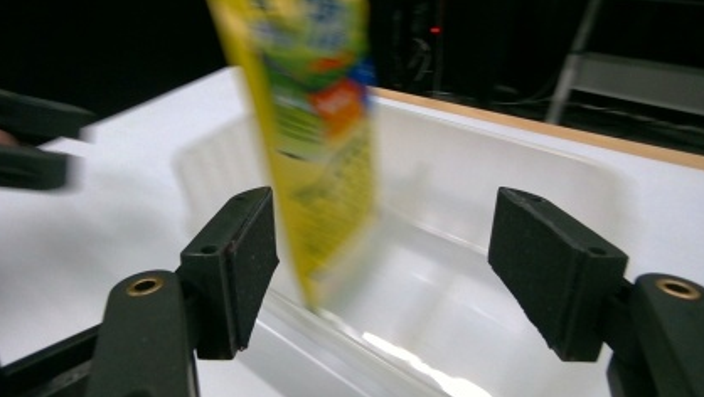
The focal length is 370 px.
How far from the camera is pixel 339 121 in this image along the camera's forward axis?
20.0cm

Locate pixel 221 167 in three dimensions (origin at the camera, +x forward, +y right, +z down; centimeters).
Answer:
(25.4, -9.1, -2.2)

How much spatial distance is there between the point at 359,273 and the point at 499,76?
1542 mm

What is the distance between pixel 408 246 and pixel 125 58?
109.3 centimetres

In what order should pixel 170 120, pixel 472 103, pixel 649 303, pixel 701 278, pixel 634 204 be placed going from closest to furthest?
pixel 649 303 → pixel 701 278 → pixel 634 204 → pixel 170 120 → pixel 472 103

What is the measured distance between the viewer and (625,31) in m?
1.370

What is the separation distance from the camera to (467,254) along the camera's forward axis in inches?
10.88

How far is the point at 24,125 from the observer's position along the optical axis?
0.239m

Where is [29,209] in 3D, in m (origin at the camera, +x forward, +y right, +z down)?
(0.340, -0.303, 0.010)

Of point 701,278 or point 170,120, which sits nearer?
point 701,278

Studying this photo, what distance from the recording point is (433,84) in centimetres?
193.5

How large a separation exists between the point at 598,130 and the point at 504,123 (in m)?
1.596

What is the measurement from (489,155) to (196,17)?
1.226 meters

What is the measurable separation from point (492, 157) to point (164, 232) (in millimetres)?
265

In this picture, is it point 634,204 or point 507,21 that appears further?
point 507,21

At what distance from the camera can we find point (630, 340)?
0.064 metres

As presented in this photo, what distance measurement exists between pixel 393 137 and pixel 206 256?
0.740 ft

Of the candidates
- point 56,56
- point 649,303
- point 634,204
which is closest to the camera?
point 649,303

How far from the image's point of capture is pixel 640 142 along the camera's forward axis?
5.282ft

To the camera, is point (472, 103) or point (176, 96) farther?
point (472, 103)

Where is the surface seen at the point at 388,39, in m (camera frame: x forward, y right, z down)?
(1.557, 0.154, -0.679)

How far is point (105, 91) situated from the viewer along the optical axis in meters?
1.006

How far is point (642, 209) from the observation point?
30.7 cm
